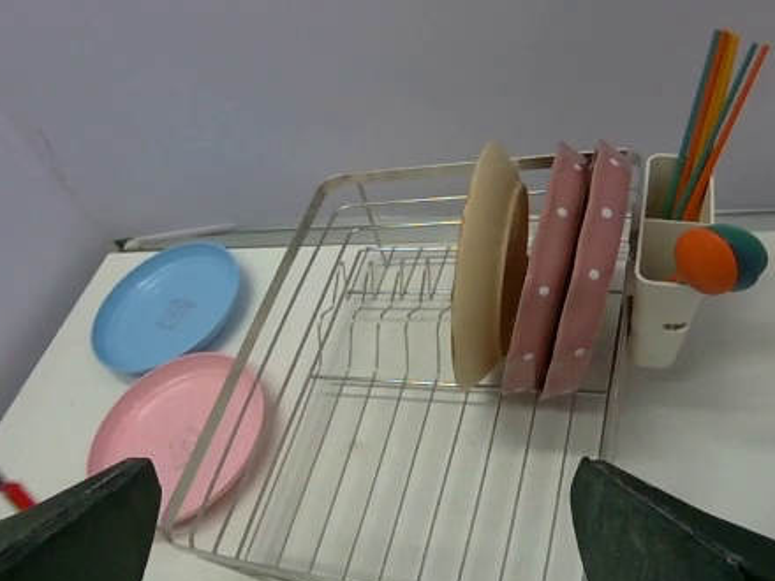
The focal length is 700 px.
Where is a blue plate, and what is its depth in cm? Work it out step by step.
Position in the image: (169, 305)
Edges: (90, 340), (241, 274)
Apparent span = sqrt((241 - 90)^2 + (340 - 274)^2) = 165 px
Actual span ≈ 20.0 cm
Depth = focal length * actual span / apparent span = 700 * 20.0 / 165 = 84.8 cm
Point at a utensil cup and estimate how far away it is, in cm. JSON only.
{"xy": [661, 308], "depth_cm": 45.7}
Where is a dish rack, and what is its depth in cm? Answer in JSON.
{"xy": [386, 467], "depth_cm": 59.9}
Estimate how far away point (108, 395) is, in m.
0.789
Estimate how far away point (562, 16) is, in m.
0.545
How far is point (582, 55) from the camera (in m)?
0.566
